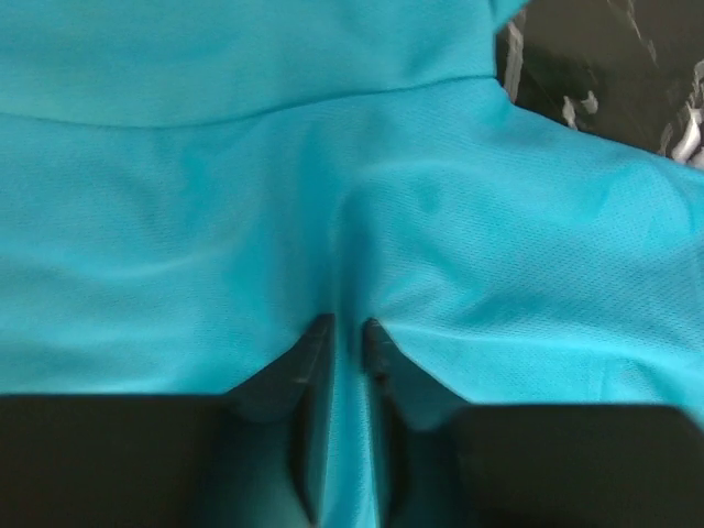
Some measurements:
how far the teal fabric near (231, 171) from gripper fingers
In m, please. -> 0.063 meters
